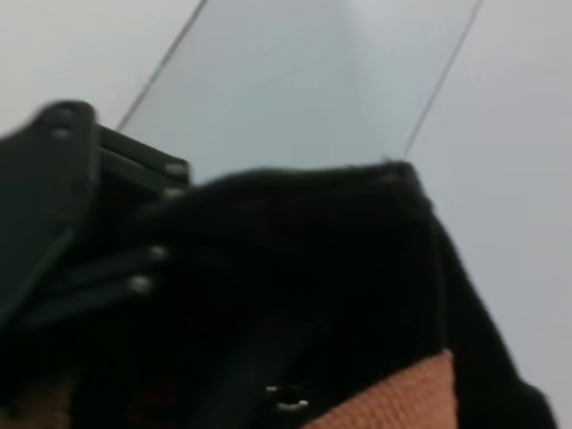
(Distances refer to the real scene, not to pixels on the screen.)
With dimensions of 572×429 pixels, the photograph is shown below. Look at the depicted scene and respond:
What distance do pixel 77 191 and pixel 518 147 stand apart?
1.986 ft

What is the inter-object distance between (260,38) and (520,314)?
488 mm

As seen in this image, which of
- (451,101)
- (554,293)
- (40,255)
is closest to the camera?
(40,255)

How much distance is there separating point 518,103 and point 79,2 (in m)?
0.502

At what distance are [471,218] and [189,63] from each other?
447 mm

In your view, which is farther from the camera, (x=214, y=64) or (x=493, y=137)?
(x=214, y=64)

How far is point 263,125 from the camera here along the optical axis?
0.815 meters

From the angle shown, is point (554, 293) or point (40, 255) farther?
point (554, 293)

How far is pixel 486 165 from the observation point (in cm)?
68.6

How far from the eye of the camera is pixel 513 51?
74.8 cm

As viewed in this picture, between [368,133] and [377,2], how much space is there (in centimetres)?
20.0

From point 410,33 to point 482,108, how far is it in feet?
0.483

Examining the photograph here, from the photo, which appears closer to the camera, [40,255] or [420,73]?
[40,255]

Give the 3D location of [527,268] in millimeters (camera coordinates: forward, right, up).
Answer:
(616, 208, -47)

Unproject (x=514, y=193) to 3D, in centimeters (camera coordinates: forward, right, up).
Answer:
(66.0, 21.1, 2.0)

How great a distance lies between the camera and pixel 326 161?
75.5cm

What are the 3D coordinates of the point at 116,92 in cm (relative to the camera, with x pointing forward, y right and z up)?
(88.8, -21.5, 15.5)

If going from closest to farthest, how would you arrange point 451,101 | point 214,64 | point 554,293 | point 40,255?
point 40,255
point 554,293
point 451,101
point 214,64

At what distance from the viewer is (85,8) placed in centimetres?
82.8

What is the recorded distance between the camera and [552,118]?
688 mm

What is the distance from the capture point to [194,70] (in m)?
0.912

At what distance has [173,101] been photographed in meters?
0.893

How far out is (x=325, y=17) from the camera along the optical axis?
878mm
